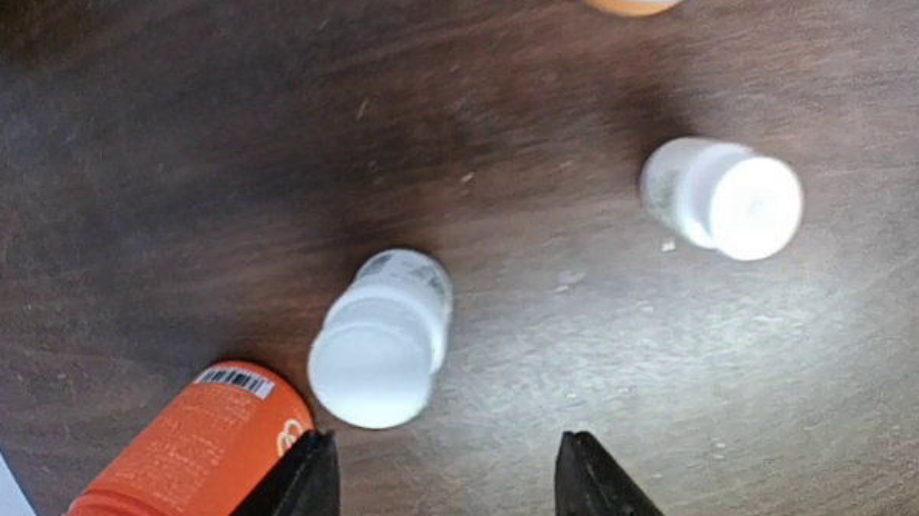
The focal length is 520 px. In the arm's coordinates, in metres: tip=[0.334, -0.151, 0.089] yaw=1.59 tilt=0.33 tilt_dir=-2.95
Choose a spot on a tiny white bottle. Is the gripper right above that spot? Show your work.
Tiny white bottle: pixel (728, 197)
Spot straight below the gripper: (463, 323)
Gap right in the picture ~ 0.064 m
Gap up in the picture ~ 0.049 m
Picture right, in the arm's axes = (cos(yaw), sin(yaw)) = (cos(1.59), sin(1.59)) = (-0.019, 1.000)
Picture up, in the arm's axes = (-sin(yaw), cos(yaw)) = (-1.000, -0.019)
Move = gap right * picture right + gap up * picture up = 0.064 * (-0.019, 1.000) + 0.049 * (-1.000, -0.019) = (-0.050, 0.063) m
Goal = tip + move = (0.334, -0.151) + (-0.050, 0.063) = (0.284, -0.088) m
Length of the move = sqrt((-0.050)**2 + 0.063**2) = 0.080 m
Lined up (within 0.02 m)? 0.080 >= 0.02, so no
